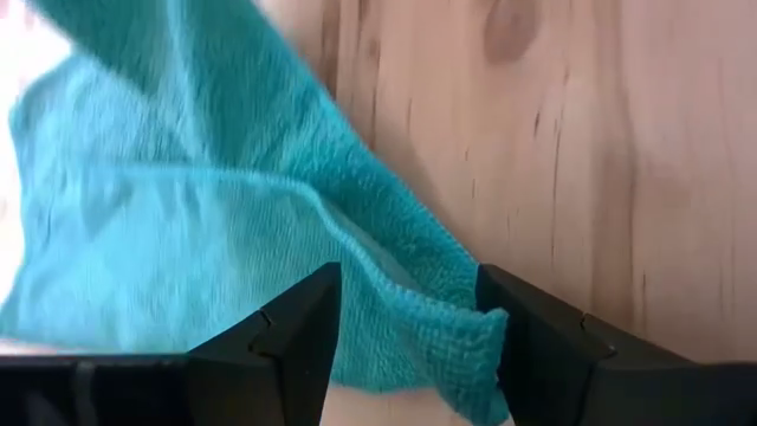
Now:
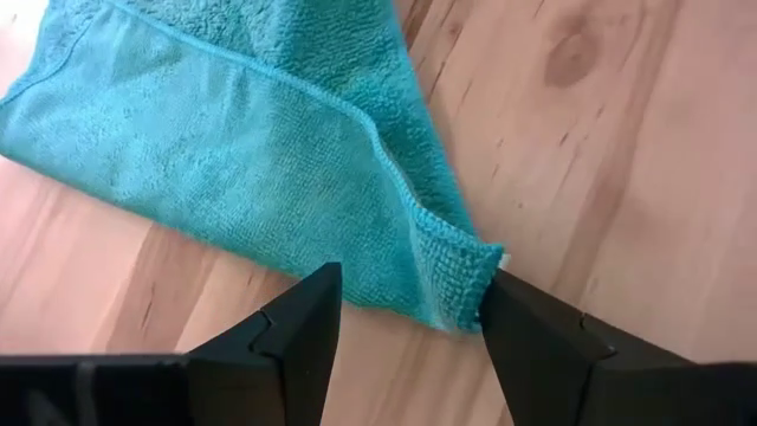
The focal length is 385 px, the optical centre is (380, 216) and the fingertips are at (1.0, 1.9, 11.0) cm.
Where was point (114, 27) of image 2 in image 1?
[72, 187]
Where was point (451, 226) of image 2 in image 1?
[438, 302]
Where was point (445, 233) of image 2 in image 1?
[432, 312]
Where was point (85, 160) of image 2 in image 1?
[85, 325]
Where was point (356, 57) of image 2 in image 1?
[282, 124]
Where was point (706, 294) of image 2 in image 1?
out of view
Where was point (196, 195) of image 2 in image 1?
[186, 326]
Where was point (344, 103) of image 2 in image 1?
[284, 180]
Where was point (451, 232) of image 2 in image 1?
[439, 309]
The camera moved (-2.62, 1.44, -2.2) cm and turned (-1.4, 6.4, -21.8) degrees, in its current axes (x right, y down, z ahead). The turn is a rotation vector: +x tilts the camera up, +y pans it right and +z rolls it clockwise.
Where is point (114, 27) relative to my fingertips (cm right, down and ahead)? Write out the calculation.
Same point in image 1: (72, 187)
Lens distortion: small
Without the rotation = (72, 187) rotated by (1.4, -6.4, 21.8) degrees = (33, 41)
Parallax in x = 33 - 114 = -81 px
Pixels from centre = 33 - 380 = -347 px
Depth = (focal length · move right - pixels from centre · move ahead) / parallax = (385 · (-2.62) - (-347) · (-2.2)) / (-81) = (-1008.7 - 763.4) / (-81) = -1772.1 / (-81) = 21.9 cm
Right of the camera ≈ -15.4 cm
Down from the camera ≈ -10.9 cm
From the fingertips = (right, down, depth) - fingertips = (-15.4, -10.9, 21.9) - (1.0, 1.9, 11.0) = (-16.4, -12.8, 10.9) cm
If I closed now, would that point be between the fingertips? no
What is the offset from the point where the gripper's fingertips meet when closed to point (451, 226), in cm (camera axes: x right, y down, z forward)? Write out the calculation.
Same point in image 1: (438, 302)
Lens distortion: small
Without the rotation = (438, 302) rotated by (1.4, -6.4, 21.8) degrees = (362, 299)
Parallax in x = 362 - 451 = -89 px
Pixels from centre = 362 - 380 = -18 px
Depth = (focal length · move right - pixels from centre · move ahead) / parallax = (385 · (-2.62) - (-18) · (-2.2)) / (-89) = (-1008.7 - 39.6) / (-89) = -1048.3 / (-89) = 11.8 cm
Right of the camera = (x - centre x) · depth / focal length = (451 - 380) · 11.8 / 385 = 2.2 cm
Down from the camera = (y - centre y) · depth / focal length = (226 - 216) · 11.8 / 385 = 0.3 cm
From the fingertips = (right, down, depth) - fingertips = (2.2, 0.3, 11.8) - (1.0, 1.9, 11.0) = (1.2, -1.6, 0.8) cm
If I closed now, would that point be between the fingertips? maybe
